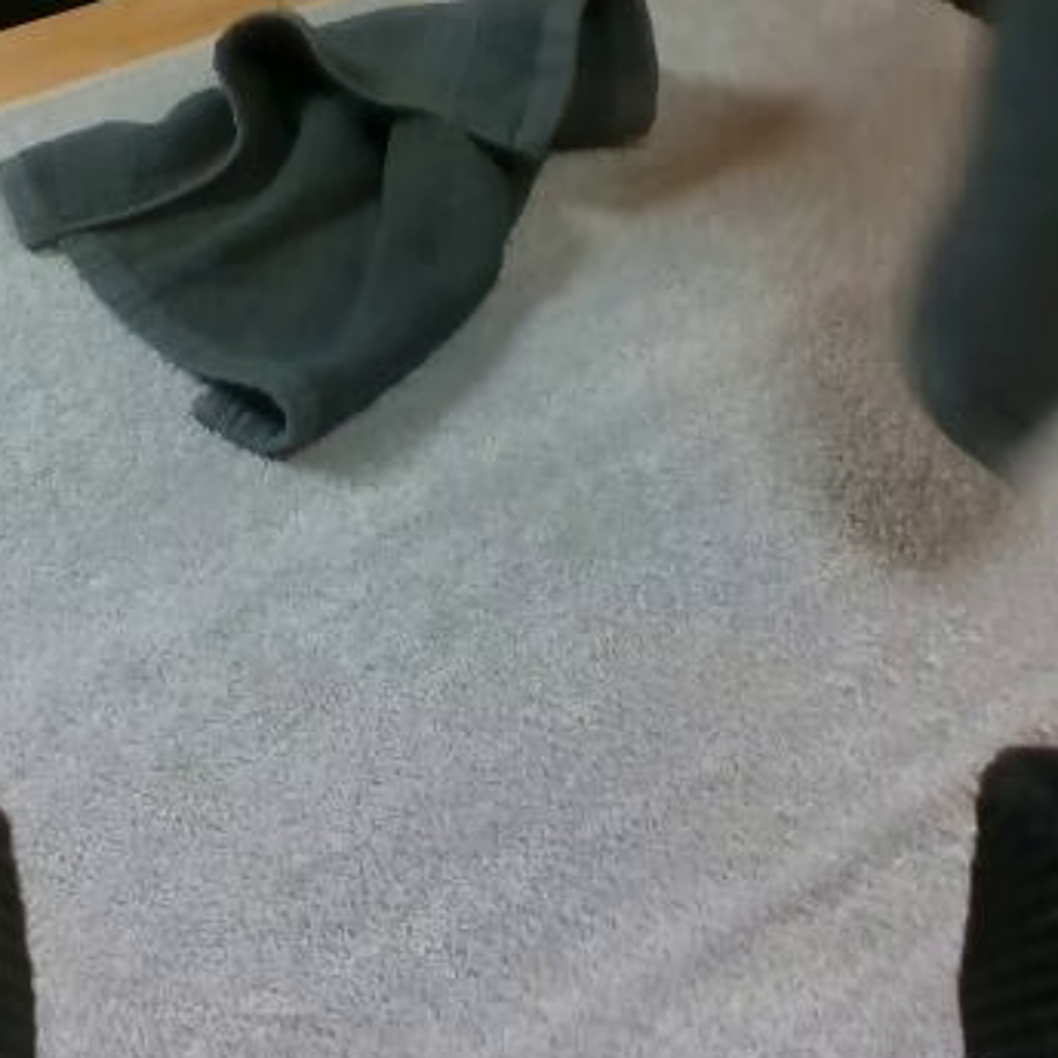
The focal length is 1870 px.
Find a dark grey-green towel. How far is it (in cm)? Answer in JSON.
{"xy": [296, 235], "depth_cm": 65.4}
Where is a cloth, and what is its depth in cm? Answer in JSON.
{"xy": [481, 773], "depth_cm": 49.3}
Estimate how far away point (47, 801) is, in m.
0.48
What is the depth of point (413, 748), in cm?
49.8
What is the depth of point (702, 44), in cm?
77.3
